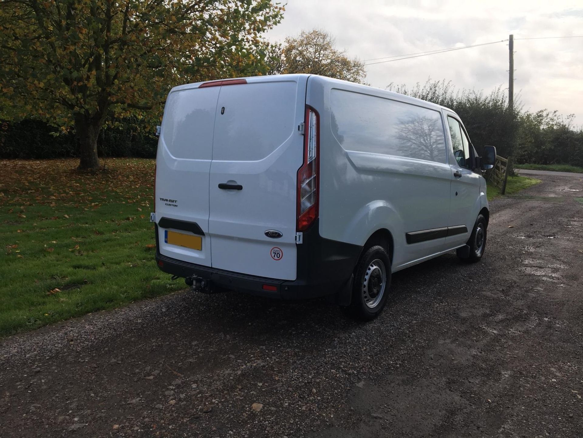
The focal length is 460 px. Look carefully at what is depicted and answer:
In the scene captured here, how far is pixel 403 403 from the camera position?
10.1ft

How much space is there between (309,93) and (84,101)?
37.3ft

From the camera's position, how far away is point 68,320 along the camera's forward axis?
4395mm

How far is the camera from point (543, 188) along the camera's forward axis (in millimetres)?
19578

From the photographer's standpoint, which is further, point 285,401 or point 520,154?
point 520,154

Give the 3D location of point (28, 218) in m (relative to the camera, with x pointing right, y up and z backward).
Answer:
(-5.17, 0.01, -8.99)

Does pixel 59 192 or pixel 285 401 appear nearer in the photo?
pixel 285 401

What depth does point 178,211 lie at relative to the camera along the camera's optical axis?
428cm

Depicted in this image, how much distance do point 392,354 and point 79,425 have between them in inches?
92.3

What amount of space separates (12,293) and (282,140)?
3534 millimetres

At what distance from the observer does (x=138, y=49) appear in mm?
12281

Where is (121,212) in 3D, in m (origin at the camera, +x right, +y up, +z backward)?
(-3.70, 0.14, -9.94)

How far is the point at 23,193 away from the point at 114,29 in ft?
19.7

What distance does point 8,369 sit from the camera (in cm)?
342

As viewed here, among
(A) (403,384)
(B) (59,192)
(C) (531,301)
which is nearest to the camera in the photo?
(A) (403,384)

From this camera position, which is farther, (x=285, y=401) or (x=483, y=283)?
(x=483, y=283)

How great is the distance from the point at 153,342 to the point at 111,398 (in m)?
0.86

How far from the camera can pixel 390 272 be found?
465cm

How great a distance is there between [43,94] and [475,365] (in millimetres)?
13194

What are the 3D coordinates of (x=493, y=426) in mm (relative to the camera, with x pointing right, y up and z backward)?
(1254, -1284, -2838)

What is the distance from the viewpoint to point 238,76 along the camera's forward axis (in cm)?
1335

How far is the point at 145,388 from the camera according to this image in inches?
125

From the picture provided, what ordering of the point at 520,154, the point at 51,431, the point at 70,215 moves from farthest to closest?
the point at 520,154
the point at 70,215
the point at 51,431
